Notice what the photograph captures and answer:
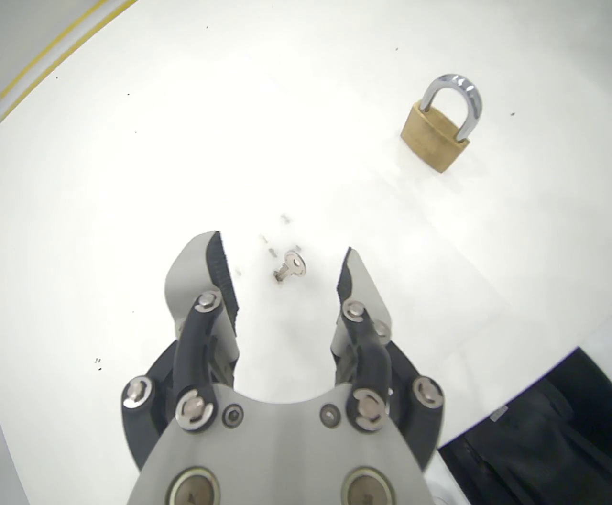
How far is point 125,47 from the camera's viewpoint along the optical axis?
26.6 centimetres

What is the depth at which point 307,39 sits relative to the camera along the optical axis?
0.21 m

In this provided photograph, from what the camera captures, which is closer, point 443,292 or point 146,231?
point 443,292

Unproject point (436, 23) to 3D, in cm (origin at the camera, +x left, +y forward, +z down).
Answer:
(-13.8, 19.3, -21.7)

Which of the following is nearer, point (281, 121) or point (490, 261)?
point (490, 261)

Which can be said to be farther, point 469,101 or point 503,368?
point 503,368

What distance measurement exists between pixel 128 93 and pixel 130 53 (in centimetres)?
6.7

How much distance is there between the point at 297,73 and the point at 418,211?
16.9 centimetres

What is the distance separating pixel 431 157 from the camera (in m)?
0.16

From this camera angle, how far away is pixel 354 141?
0.19 m

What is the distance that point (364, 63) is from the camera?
198mm

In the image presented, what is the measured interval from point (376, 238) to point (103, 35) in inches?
17.83

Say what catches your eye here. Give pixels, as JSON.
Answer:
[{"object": "loose key", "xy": [289, 266]}]

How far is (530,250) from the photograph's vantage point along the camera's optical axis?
0.15 metres

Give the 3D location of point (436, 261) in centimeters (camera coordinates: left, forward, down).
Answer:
(-10.4, 15.9, 0.4)

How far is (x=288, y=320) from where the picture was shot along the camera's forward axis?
0.17 meters

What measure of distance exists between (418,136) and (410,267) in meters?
0.10

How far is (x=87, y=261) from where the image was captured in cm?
21.5
